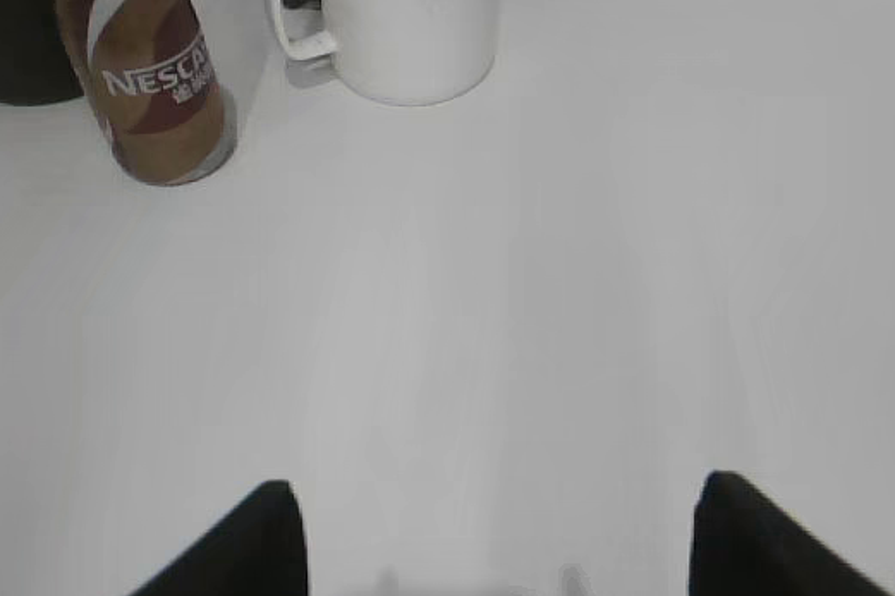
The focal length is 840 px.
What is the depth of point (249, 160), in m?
0.398
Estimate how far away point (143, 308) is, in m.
0.345
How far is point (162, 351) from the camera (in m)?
0.333
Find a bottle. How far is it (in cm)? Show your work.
Position in the image: (136, 45)
Edges: (87, 98), (207, 50)
Size in pixels = sqrt((207 - 87)^2 + (98 - 50)^2) = 129 px
Physical size ≈ 5.2 cm
Distance = focal length * physical size / size in pixels = 840 * 5.2 / 129 = 33.9 cm
